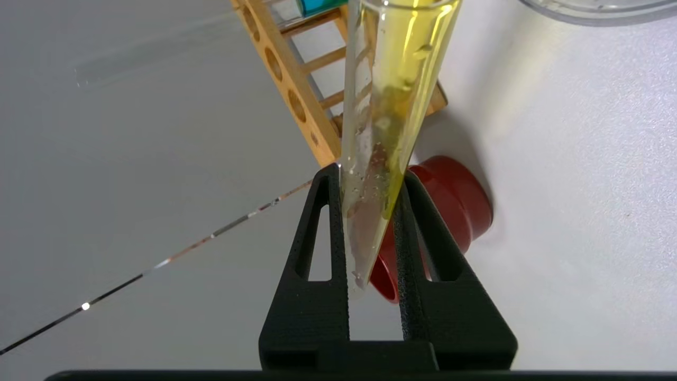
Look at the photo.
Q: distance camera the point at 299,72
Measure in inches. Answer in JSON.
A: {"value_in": 7.9}
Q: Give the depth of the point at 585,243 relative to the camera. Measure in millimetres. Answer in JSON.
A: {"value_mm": 183}
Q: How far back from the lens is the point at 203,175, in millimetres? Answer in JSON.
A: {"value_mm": 397}
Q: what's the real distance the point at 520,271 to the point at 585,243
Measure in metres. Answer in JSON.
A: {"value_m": 0.072}
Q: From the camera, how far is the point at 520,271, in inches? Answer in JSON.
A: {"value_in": 9.8}
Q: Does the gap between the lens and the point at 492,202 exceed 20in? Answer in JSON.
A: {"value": false}
